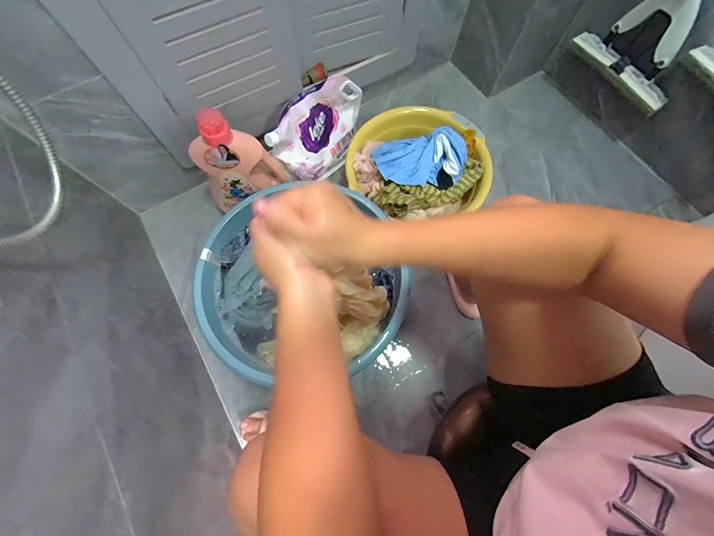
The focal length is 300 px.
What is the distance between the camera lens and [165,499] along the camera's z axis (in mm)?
418

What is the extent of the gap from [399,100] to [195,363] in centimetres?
103.4

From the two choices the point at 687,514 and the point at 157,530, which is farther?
the point at 157,530

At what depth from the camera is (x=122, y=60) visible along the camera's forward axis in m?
0.566

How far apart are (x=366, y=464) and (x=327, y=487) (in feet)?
0.129

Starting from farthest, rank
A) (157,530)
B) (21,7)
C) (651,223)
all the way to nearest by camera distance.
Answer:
1. (21,7)
2. (157,530)
3. (651,223)

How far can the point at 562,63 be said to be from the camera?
986 millimetres

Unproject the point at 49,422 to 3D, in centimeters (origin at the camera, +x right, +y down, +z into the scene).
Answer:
(-33.7, 16.9, 33.0)

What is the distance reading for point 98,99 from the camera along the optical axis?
0.600m

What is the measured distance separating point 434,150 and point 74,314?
754mm

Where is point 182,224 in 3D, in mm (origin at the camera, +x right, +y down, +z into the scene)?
(-505, -126, 870)

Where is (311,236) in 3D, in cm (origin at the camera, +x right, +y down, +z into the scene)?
(-4.2, -2.9, 28.0)

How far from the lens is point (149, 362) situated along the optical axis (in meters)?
0.545

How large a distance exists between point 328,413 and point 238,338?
1.539ft

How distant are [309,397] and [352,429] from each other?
0.152 feet

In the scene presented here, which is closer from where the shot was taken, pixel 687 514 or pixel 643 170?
pixel 687 514

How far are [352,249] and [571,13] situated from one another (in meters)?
1.078

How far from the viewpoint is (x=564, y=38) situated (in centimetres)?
92.6

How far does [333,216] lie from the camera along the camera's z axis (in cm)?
28.4

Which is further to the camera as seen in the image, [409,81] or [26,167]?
[409,81]

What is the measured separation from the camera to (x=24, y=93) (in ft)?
1.760

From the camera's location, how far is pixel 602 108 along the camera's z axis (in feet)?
3.171

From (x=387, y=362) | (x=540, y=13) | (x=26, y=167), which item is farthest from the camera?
(x=540, y=13)
